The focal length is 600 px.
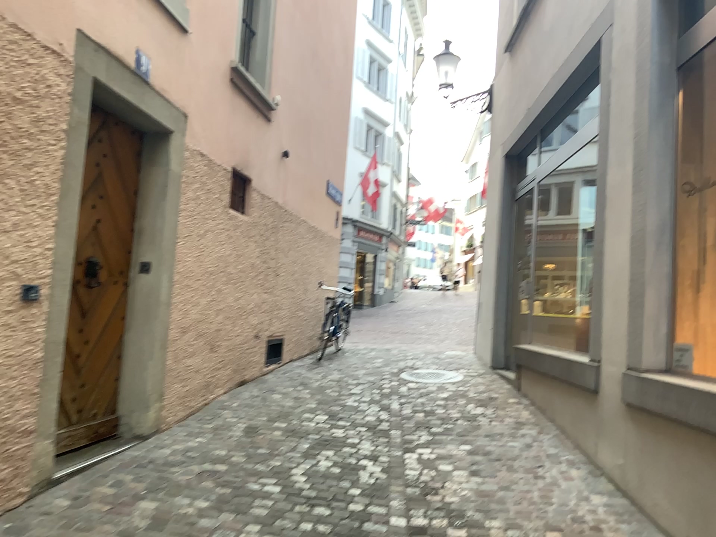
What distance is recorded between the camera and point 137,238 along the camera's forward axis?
4117 mm

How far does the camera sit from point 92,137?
144 inches

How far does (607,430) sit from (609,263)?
3.34ft

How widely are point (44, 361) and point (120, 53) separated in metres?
1.82

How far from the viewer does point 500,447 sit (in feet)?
13.9

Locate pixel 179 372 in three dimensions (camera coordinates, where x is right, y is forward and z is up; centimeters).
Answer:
(-131, 450, -78)

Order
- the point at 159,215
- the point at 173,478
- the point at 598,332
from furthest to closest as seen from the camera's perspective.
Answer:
the point at 159,215 > the point at 598,332 > the point at 173,478

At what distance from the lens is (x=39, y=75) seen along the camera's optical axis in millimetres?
2816

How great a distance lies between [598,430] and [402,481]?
1.28 meters

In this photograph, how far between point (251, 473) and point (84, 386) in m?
1.16

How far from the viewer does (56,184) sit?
117 inches

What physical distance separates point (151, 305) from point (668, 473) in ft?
10.7

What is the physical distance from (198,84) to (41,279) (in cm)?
229

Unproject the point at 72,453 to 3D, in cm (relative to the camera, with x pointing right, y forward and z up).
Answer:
(-168, 360, -111)

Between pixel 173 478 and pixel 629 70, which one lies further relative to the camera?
pixel 629 70

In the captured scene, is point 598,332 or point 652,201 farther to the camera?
point 598,332

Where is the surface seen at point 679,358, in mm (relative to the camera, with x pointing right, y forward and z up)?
(1767, 3223, -482)

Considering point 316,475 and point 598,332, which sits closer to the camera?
point 316,475

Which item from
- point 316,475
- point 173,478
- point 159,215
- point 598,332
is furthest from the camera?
point 159,215

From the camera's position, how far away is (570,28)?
469 centimetres

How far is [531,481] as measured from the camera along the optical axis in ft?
11.8

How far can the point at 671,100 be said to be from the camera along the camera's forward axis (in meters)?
3.42

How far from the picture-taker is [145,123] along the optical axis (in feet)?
13.5
